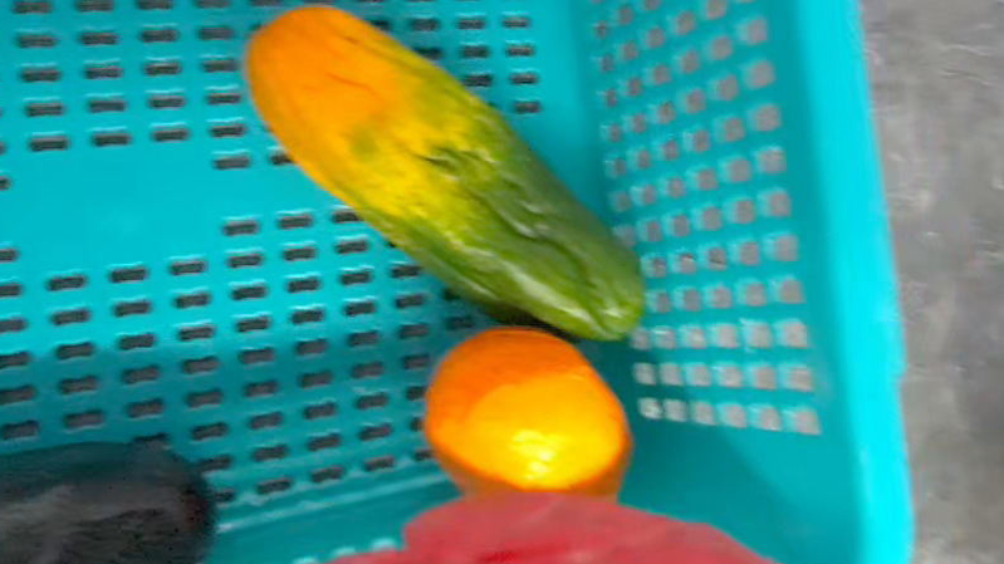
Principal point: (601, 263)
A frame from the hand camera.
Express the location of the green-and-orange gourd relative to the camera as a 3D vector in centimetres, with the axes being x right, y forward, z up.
-6.7, 22.3, 3.7

